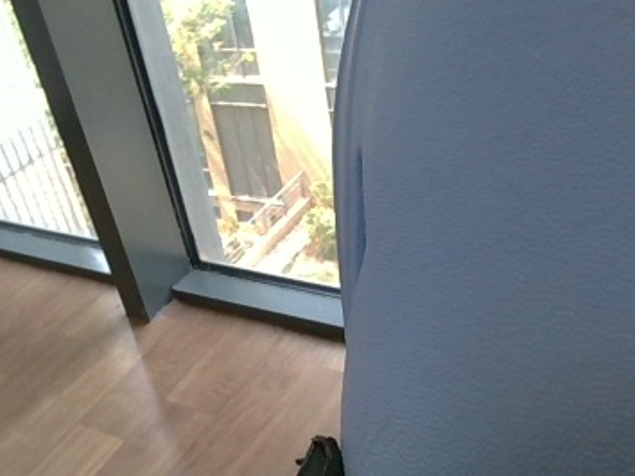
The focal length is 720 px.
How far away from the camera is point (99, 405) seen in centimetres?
115.1

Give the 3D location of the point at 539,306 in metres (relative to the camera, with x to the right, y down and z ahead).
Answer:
(0.022, 0.007, 0.071)

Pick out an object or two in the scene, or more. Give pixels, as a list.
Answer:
- window [235, 67]

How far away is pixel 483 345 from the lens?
0.238ft

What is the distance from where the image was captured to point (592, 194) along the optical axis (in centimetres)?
7.3

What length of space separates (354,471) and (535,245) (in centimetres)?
3.1

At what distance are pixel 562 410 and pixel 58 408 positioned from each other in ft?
3.984

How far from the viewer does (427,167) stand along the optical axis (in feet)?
0.283

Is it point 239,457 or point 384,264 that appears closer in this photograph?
point 384,264

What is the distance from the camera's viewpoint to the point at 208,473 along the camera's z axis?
39.04 inches

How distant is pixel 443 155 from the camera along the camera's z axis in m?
0.085

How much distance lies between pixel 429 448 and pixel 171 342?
4.112 ft

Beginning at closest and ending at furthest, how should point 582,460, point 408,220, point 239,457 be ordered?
1. point 582,460
2. point 408,220
3. point 239,457

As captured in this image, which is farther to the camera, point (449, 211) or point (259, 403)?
point (259, 403)

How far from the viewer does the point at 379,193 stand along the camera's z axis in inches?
3.58

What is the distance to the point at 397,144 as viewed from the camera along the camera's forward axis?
91 mm

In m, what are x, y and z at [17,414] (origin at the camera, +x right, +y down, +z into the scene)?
(-0.507, 0.295, 1.159)

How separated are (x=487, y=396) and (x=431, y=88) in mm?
40
